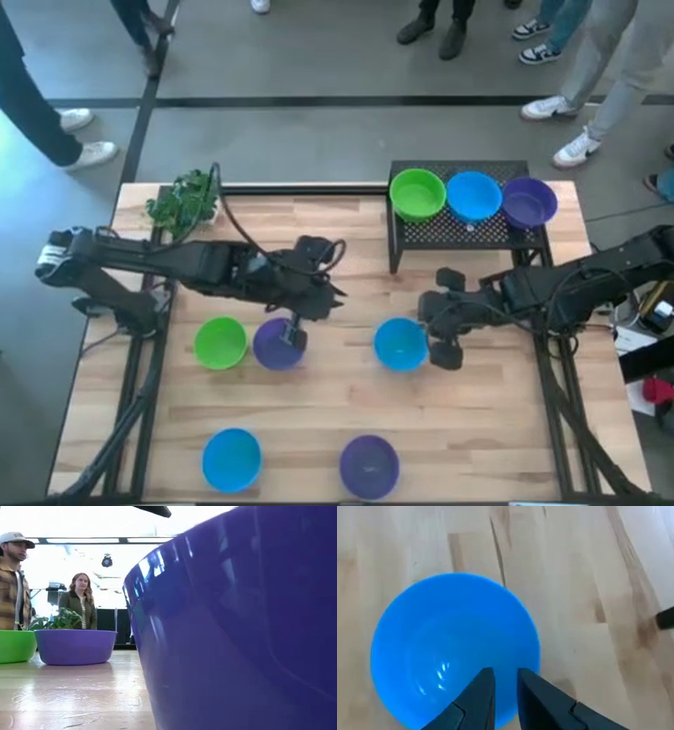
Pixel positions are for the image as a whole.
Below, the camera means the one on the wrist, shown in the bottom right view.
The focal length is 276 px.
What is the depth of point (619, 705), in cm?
23.4
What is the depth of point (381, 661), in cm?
19.3
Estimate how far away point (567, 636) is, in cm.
24.5
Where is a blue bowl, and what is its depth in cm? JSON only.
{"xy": [458, 650], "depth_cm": 23.5}
